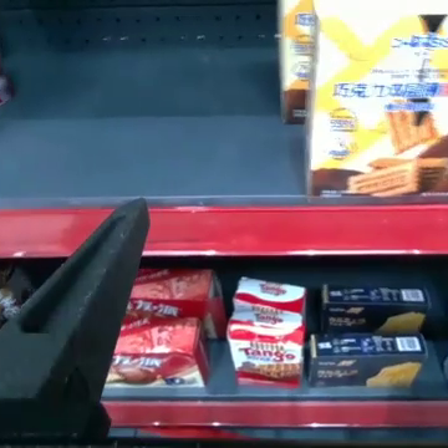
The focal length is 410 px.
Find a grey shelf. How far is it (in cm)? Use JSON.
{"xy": [131, 156], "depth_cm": 36.5}
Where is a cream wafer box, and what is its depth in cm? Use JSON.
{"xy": [411, 93], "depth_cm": 24.6}
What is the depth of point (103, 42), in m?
0.511
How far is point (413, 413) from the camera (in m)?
0.616
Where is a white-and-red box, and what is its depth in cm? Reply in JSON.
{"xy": [265, 330], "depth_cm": 54.9}
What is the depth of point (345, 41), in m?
0.224
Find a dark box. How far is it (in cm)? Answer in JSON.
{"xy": [373, 341], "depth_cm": 57.5}
